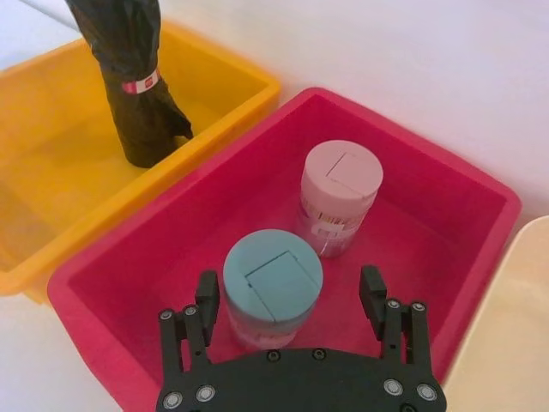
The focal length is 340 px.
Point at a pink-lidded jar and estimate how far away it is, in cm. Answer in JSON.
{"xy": [341, 178], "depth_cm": 20.6}
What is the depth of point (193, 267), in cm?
24.6
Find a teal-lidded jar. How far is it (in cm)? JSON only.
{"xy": [271, 269], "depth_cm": 16.5}
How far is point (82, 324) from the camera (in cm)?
15.9
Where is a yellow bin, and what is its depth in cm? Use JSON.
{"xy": [69, 184], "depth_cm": 28.8}
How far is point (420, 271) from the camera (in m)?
0.257
